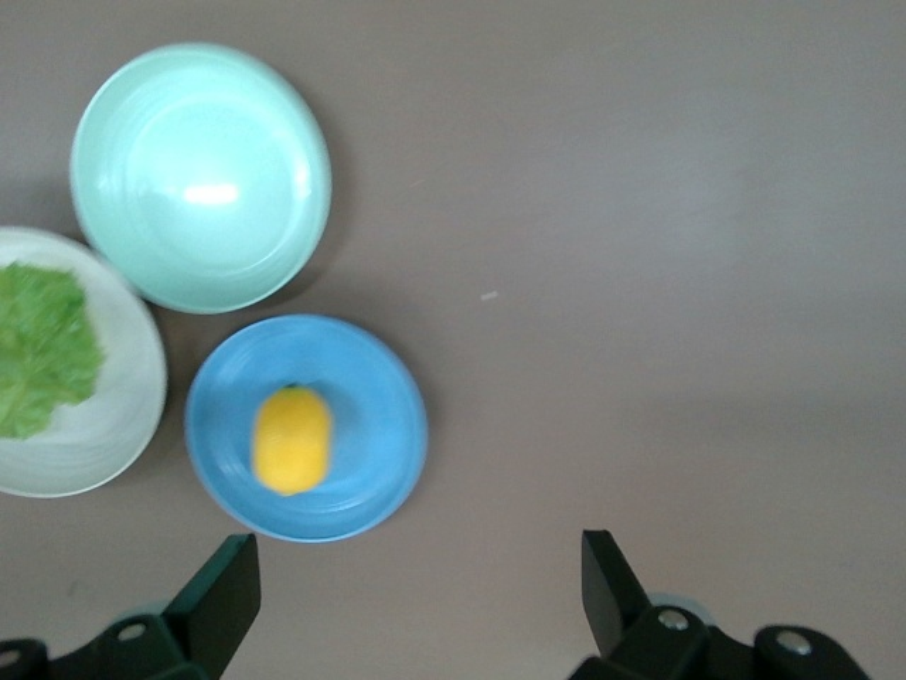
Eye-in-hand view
> To get the lemon closer to the gripper, should someone slide it left or right in the camera image?
Right
> Is the statement 'the lemon is to the left of the gripper, as the camera sees it' true or false?
True
